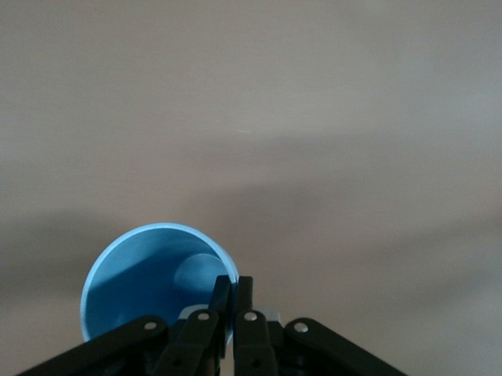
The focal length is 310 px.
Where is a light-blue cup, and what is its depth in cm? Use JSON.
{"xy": [161, 269], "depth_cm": 19.3}
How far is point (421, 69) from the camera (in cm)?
43.0
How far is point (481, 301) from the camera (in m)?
0.571
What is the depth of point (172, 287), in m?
0.207
